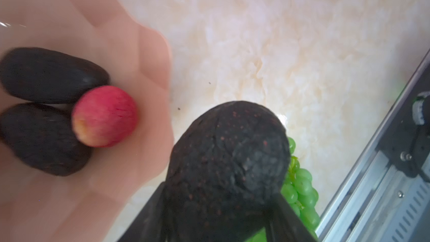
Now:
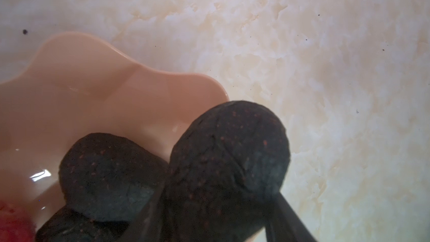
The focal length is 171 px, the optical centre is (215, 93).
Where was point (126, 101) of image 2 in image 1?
[40, 19]
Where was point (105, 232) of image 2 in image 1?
[45, 110]
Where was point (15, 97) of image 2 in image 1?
out of view
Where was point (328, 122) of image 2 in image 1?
[249, 8]
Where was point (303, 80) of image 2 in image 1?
out of view
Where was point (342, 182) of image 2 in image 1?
[278, 57]
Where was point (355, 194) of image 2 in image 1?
[295, 64]
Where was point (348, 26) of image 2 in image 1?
out of view
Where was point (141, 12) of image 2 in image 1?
out of view
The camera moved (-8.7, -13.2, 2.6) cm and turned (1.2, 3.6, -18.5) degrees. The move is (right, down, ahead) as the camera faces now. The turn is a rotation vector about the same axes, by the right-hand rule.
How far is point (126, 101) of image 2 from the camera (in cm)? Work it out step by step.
Same point in image 1: (40, 19)
Lens distortion: small, but non-square pixels can throw off triangulation
Depth ≈ 14.5 cm
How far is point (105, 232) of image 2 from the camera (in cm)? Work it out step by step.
Same point in image 1: (45, 110)
Lens distortion: small, but non-square pixels can throw off triangulation
Depth ≈ 12.7 cm
